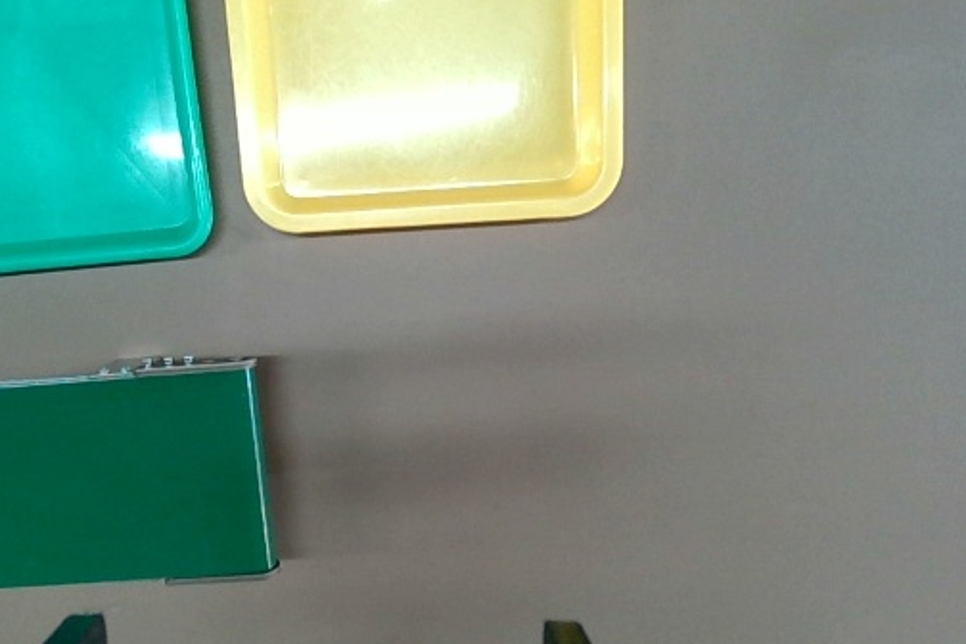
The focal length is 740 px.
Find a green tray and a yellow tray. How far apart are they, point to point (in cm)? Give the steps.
Green tray: at (12, 50), depth ≈ 53.2 cm
Yellow tray: at (428, 50), depth ≈ 52.6 cm
Difference across the image ≈ 30.0 cm
Depth difference = 53.2 - 52.6 = 0.6 cm
Straight-line distance = √(difference across the image² + depth difference²) = √(30.0² + 0.6²) = 30.0 cm
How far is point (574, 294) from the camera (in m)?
0.558
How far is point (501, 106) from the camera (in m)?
0.533
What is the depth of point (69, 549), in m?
0.532
